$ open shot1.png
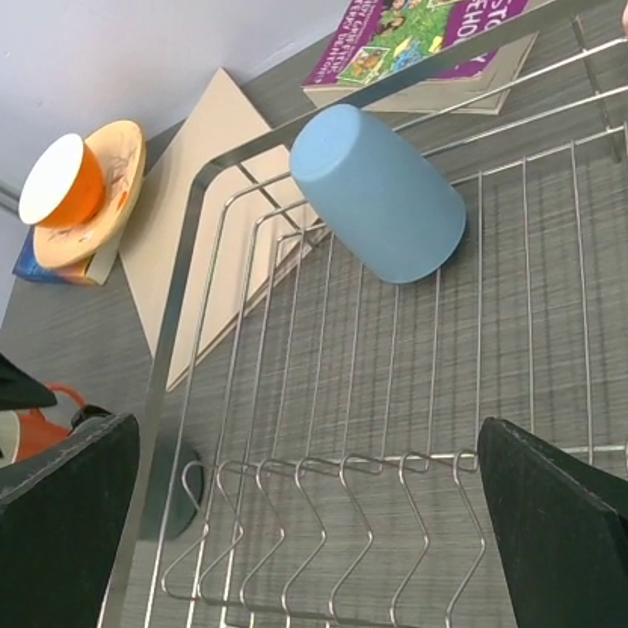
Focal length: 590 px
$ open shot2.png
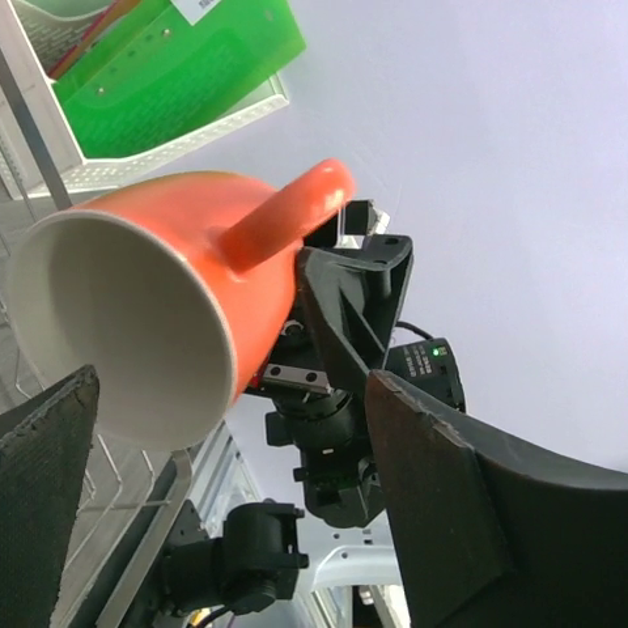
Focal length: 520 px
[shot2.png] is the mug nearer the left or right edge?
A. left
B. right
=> A.
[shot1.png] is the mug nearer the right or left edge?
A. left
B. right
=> A.
